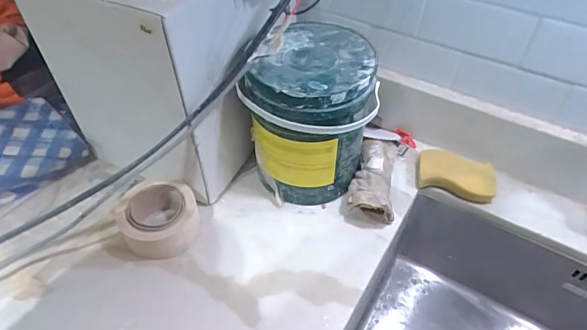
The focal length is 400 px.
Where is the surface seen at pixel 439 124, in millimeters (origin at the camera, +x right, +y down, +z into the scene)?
(247, -69, 680)

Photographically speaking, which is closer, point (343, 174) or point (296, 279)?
point (296, 279)

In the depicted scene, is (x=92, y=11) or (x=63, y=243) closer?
(x=92, y=11)

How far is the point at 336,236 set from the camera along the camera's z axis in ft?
1.921

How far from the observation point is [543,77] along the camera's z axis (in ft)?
1.862

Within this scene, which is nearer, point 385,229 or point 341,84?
point 341,84

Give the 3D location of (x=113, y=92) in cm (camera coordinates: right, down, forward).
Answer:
(-24.2, -9.7, 54.3)

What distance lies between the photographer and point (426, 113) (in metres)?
0.677

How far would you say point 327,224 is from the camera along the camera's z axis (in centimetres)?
60.1

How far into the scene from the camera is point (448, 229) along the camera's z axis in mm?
716

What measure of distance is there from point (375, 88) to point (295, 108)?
4.65 inches

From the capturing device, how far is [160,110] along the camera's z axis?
545 mm

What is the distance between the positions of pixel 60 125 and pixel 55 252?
20.4 cm

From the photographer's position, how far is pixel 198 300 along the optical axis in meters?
0.515

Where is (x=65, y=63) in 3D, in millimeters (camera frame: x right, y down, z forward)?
(-301, -133, 531)

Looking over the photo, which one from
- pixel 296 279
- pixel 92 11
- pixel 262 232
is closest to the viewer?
pixel 92 11

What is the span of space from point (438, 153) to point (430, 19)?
0.213 metres

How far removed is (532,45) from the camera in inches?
21.17

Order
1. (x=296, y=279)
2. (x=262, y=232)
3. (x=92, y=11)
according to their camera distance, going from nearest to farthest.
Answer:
1. (x=92, y=11)
2. (x=296, y=279)
3. (x=262, y=232)

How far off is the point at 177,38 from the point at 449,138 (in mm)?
464

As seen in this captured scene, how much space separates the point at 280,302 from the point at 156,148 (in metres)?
0.248

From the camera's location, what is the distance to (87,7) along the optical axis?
43.3 centimetres

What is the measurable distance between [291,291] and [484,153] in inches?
15.68
